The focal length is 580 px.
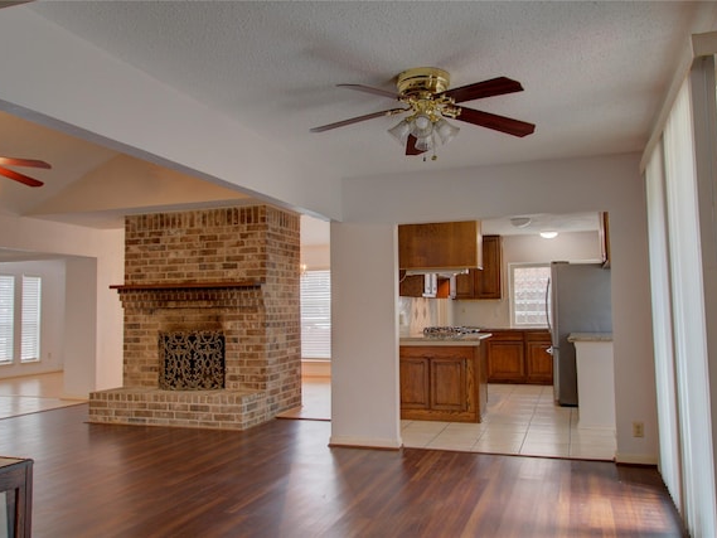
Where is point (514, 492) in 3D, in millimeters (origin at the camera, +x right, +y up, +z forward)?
(1013, -1446, 3724)

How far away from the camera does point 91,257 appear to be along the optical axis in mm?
8094

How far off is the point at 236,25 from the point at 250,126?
4.34 feet

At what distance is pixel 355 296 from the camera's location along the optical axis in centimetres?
515

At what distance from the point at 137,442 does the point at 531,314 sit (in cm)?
654

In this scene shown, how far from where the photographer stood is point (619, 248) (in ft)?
14.4

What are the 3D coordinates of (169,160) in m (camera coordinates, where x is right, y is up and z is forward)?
(-0.97, 0.56, 2.98)

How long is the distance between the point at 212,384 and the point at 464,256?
3174 mm

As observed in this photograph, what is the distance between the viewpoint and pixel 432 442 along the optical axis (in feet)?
16.7

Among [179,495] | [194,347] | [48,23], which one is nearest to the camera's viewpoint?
[48,23]

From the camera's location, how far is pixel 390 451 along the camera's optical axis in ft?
15.9

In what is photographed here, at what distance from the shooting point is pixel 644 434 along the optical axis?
428 cm

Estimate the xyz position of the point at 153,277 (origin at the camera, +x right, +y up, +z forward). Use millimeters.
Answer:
(-2408, -103, 6820)

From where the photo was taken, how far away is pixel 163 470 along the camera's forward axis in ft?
14.6

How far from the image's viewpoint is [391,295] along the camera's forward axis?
16.5ft

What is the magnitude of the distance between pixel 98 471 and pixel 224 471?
0.98 metres

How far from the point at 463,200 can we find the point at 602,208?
1096 mm

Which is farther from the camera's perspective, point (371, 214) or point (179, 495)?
point (371, 214)

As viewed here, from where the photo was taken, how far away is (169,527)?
3.26 meters

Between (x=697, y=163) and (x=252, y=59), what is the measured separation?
6.55 feet

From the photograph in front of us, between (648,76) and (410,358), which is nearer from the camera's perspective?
(648,76)

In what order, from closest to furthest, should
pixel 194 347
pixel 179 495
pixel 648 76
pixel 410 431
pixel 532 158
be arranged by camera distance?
1. pixel 648 76
2. pixel 179 495
3. pixel 532 158
4. pixel 410 431
5. pixel 194 347

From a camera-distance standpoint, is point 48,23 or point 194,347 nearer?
point 48,23
